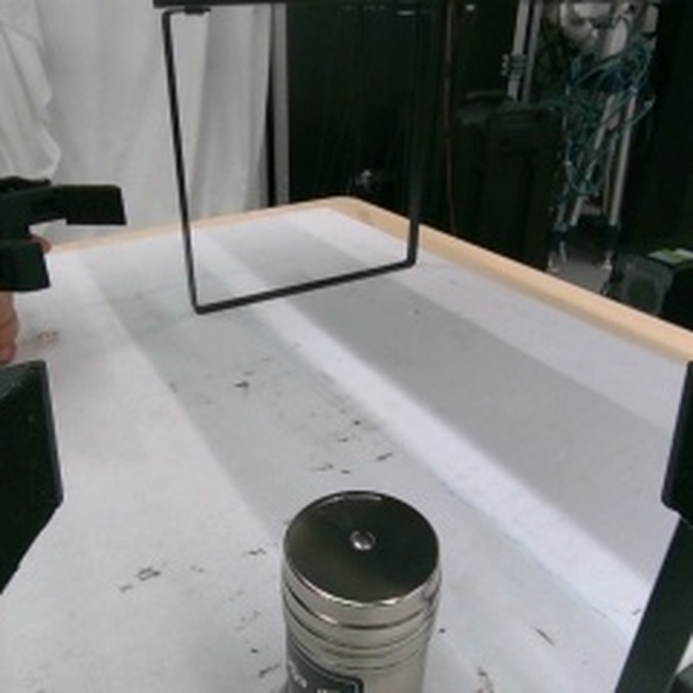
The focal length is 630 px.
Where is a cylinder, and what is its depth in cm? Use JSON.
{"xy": [359, 547], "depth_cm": 15.8}
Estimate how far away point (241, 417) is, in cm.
35.0
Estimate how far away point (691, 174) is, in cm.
211.5
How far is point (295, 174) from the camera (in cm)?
210.8
